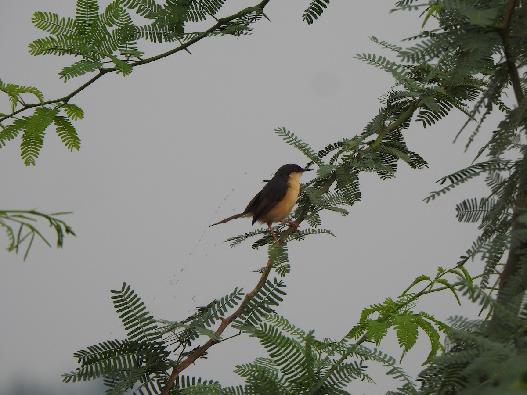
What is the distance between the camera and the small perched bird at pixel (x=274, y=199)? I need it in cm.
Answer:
Maybe 94.7 centimetres.
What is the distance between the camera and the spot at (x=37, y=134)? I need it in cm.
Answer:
Maybe 64.3 centimetres.
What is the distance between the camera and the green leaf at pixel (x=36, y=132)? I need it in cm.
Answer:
Maybe 64.3 centimetres.
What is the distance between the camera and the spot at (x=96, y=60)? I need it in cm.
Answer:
Maybe 64.8 centimetres.
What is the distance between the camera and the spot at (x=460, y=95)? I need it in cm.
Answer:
Maybe 67.9 centimetres.
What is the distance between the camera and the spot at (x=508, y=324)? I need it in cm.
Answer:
Maybe 48.8 centimetres.
